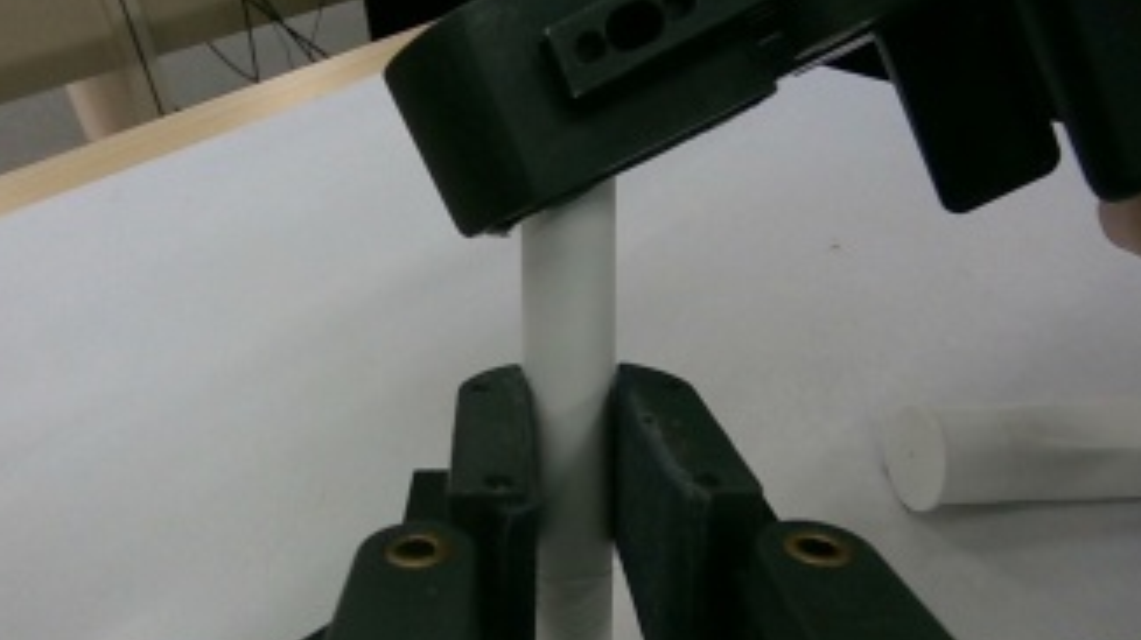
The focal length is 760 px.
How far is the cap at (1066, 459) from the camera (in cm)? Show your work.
Real size ≈ 2.4 cm
Edge pixels: (1064, 403), (1069, 501)
Size in the image = √((1069 - 1064)² + (501 - 403)²) = 98 px
Depth = focal length · real size / size in the image = 760 · 2.4 / 98 = 18.6 cm
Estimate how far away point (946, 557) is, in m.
0.184
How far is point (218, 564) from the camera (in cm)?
19.3
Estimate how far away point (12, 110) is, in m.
1.935
